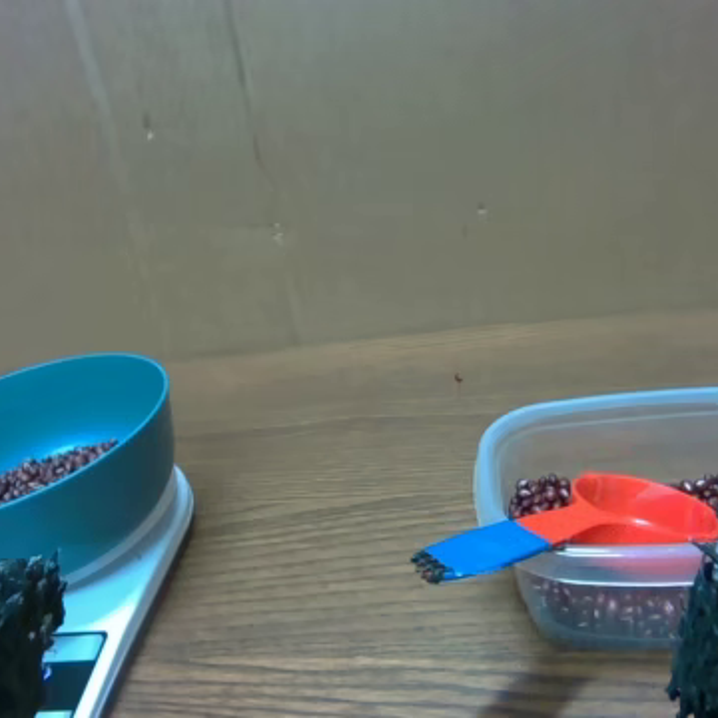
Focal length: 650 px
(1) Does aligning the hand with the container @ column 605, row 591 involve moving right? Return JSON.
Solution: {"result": true}
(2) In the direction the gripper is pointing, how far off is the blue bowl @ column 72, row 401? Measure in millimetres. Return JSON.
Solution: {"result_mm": 301}
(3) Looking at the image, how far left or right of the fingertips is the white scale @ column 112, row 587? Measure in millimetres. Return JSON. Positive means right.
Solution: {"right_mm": -140}
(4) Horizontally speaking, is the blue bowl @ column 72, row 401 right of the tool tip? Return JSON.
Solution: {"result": false}
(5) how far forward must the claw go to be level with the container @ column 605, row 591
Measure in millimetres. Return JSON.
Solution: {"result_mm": 123}
